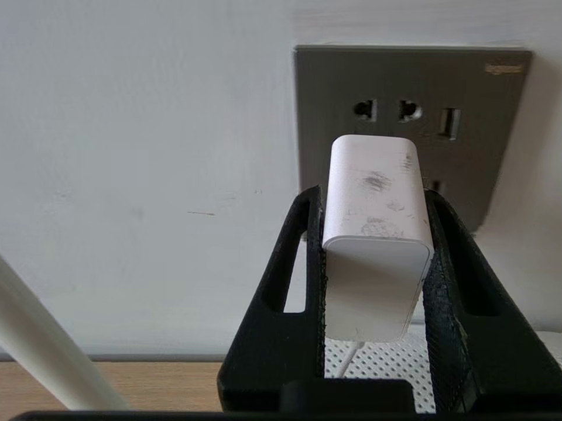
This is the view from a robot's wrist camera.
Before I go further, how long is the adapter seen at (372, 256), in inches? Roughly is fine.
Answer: 3 in
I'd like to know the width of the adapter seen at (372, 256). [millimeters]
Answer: 27 mm
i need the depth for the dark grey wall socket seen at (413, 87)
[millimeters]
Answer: 139 mm
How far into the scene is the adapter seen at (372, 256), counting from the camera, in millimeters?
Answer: 97 mm
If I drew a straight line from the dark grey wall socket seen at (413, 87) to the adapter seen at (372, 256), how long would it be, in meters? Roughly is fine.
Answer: 0.07 m
